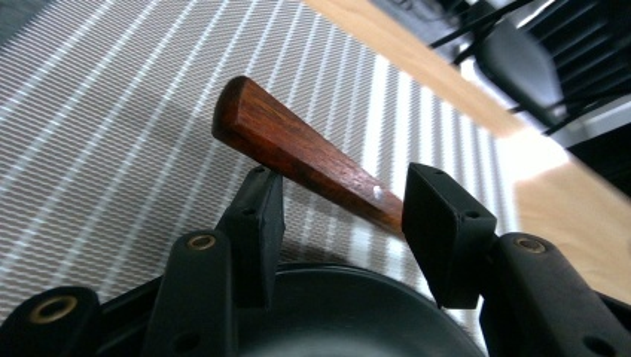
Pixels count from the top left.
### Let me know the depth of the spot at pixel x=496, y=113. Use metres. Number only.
0.305

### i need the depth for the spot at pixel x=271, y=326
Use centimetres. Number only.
9.8

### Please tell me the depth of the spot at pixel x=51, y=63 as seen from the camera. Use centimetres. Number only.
11.9

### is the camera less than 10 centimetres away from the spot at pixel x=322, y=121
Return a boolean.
false

